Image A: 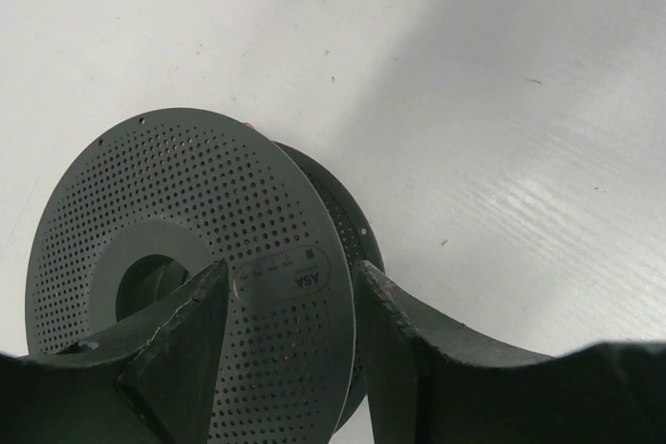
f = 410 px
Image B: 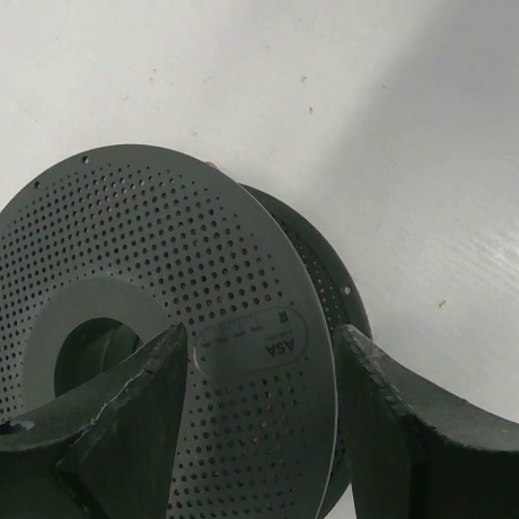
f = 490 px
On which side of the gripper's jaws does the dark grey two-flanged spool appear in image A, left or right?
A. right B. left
B
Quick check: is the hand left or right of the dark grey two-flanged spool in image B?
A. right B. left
A
